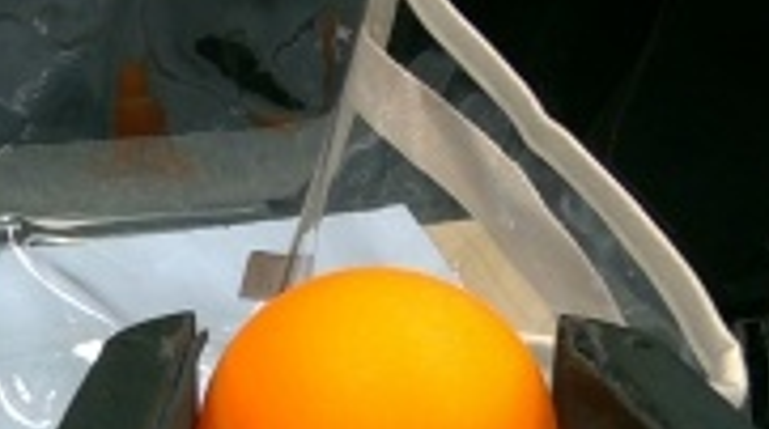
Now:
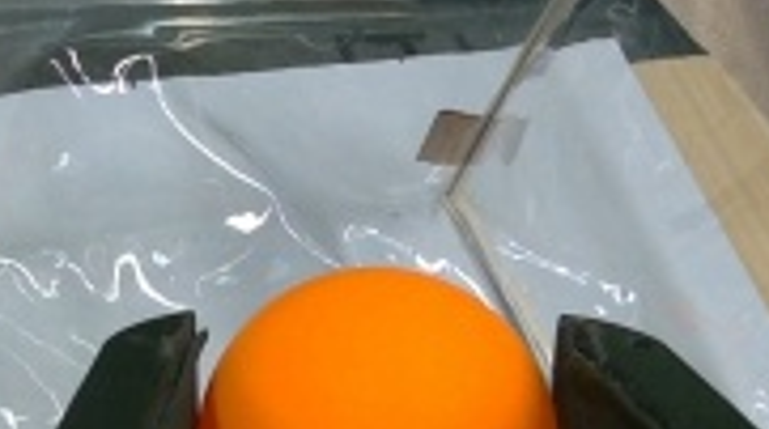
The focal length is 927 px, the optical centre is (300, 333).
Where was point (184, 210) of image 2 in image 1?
[41, 344]
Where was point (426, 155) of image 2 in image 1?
[246, 292]
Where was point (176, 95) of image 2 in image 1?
[31, 252]
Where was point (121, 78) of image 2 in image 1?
out of view
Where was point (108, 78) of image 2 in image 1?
out of view
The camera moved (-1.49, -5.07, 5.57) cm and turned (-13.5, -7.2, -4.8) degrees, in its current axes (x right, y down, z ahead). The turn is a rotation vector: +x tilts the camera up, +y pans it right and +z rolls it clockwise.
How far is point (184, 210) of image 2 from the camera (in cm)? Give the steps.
In image 1: (41, 344)
Lens distortion: small
Corrected for the turn = (41, 344) rotated by (13.5, 7.2, 4.8) degrees = (167, 108)
Shift in y = 108 - 210 = -102 px
Pixels from centre = 108 - 333 = -225 px
Depth = (focal length * move down - pixels from centre * move ahead) / shift = (927 * (-5.07) - (-225) * 5.57) / (-102) = (-4699.89 - (-1253.25)) / (-102) = -3446.64 / (-102) = 33.8 cm
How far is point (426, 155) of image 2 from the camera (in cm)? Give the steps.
In image 1: (246, 292)
Lens distortion: small
Corrected for the turn = (246, 292) rotated by (13.5, 7.2, 4.8) degrees = (376, 67)
Shift in y = 67 - 155 = -88 px
Pixels from centre = 67 - 333 = -266 px
Depth = (focal length * move down - pixels from centre * move ahead) / shift = (927 * (-5.07) - (-266) * 5.57) / (-88) = (-4699.89 - (-1481.62)) / (-88) = -3218.27 / (-88) = 36.6 cm
